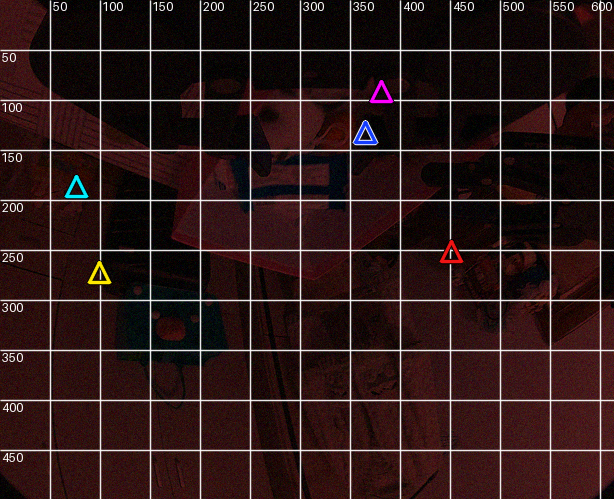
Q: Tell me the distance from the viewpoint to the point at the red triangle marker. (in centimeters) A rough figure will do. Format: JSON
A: {"answer_cm": 119}
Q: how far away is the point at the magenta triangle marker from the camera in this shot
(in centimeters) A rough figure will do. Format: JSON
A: {"answer_cm": 6}
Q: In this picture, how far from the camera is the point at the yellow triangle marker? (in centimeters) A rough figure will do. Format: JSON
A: {"answer_cm": 69}
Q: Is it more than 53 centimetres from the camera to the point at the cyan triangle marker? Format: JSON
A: {"answer": true}
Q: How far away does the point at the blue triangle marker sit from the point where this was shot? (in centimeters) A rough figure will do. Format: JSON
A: {"answer_cm": 10}
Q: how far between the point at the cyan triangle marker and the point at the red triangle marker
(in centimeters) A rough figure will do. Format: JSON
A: {"answer_cm": 154}
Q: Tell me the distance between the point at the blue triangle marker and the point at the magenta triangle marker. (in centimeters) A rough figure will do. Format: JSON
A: {"answer_cm": 4}
